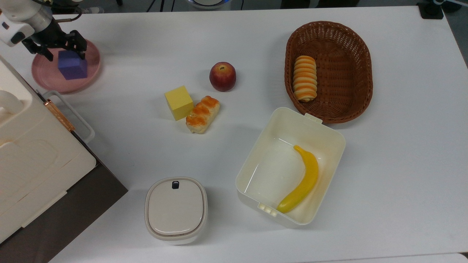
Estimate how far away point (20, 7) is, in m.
0.687
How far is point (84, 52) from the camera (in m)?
0.919
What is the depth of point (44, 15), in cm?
74.4
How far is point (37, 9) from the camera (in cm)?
71.8
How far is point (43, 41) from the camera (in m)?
0.798
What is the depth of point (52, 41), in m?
0.811
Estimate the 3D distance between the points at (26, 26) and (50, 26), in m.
0.060
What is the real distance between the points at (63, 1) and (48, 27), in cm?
13.0
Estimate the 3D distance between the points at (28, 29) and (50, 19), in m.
0.054
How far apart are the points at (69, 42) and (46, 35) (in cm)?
9.0
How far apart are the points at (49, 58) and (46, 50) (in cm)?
2.4
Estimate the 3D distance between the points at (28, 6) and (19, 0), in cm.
2.7
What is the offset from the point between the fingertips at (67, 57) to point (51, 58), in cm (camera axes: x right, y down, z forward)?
-4.1, 0.6, -1.0
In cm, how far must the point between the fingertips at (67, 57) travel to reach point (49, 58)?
4.7
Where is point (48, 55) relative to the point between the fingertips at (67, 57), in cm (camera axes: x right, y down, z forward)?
-4.2, 0.0, -2.4
